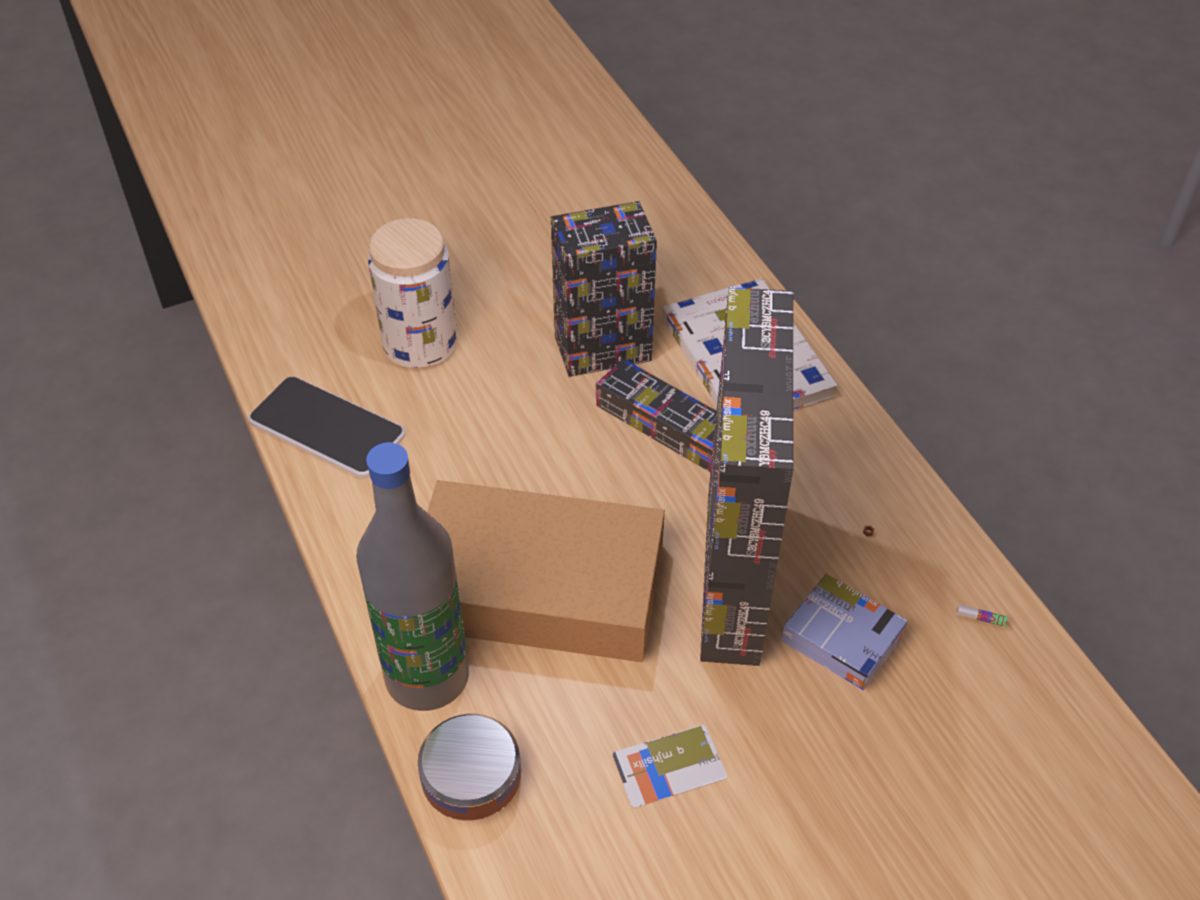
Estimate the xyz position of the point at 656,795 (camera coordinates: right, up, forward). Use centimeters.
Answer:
(4.7, -29.0, 115.4)

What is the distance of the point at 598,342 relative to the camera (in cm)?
143.5

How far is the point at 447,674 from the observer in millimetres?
1176

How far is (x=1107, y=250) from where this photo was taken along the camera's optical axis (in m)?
2.69

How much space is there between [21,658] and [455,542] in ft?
3.76

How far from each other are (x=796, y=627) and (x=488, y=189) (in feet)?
2.34

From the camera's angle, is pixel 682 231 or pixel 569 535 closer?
pixel 569 535

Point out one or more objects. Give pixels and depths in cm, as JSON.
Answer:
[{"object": "phone", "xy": [324, 424], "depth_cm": 141.0}, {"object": "box", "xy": [748, 474], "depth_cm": 103.0}]

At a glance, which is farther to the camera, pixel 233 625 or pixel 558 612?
pixel 233 625

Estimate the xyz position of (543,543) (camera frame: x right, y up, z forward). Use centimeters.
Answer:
(-5.1, -8.5, 125.2)

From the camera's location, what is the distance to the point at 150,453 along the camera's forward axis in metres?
2.35

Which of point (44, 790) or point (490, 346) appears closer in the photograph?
point (490, 346)

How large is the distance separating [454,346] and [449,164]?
1.067ft

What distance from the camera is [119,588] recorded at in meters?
2.17

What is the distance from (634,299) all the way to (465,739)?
1.613 ft

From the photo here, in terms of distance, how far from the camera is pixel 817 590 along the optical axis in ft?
4.12

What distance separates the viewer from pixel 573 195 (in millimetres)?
1658

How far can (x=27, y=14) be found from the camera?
10.549ft
